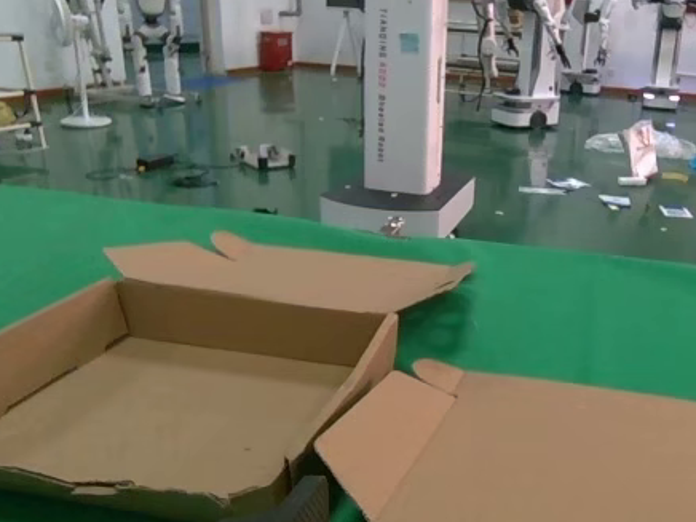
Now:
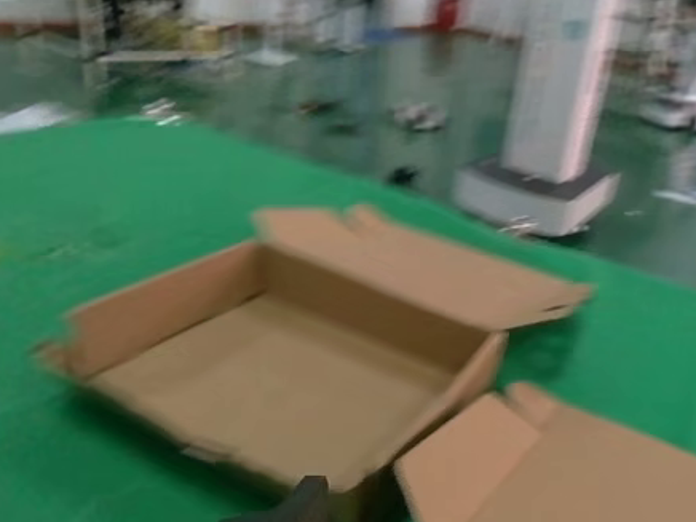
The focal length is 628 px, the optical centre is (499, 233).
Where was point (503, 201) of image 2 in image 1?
[373, 222]
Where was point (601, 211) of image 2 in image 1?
[472, 215]
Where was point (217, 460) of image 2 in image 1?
[117, 489]
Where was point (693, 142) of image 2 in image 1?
[546, 138]
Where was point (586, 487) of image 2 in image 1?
[507, 434]
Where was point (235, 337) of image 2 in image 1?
[107, 380]
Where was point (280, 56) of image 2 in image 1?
[101, 116]
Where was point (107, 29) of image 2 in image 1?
out of view
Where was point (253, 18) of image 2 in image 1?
[61, 78]
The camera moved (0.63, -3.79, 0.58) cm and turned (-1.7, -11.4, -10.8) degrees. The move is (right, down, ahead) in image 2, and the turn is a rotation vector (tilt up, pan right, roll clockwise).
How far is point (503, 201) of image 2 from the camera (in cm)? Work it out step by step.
In image 1: (373, 222)
Lens distortion: small
Without the rotation = (373, 222) rotated by (1.7, 11.4, 10.8) degrees = (505, 192)
Parallax in y = 192 - 201 = -9 px, too small to triangulate
Depth ≈ 253.3 cm
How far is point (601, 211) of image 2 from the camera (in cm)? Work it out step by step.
In image 1: (472, 215)
Lens distortion: small
Without the rotation = (472, 215) rotated by (1.7, 11.4, 10.8) degrees = (603, 203)
Parallax in y = 203 - 211 = -8 px, too small to triangulate
Depth ≈ 324.4 cm
